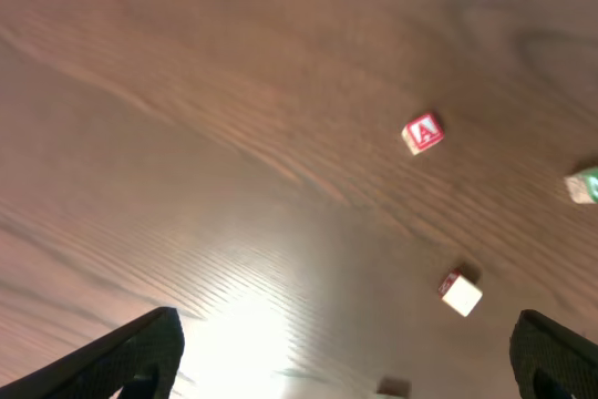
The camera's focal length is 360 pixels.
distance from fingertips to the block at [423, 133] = 12 inches
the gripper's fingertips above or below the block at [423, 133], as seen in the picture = below
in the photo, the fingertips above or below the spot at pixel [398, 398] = above
